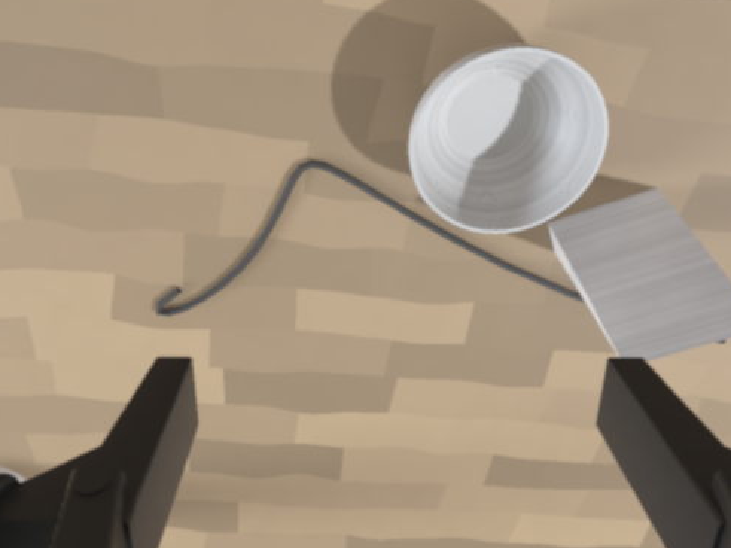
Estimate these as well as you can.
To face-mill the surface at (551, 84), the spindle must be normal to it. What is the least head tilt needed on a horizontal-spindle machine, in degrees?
44
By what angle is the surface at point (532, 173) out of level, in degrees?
48
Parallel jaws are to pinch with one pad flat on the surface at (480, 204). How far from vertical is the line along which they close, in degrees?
63
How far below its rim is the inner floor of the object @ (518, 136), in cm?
4.1
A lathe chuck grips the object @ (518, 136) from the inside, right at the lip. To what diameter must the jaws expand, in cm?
9.7
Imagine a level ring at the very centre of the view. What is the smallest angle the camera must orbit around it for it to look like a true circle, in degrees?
34
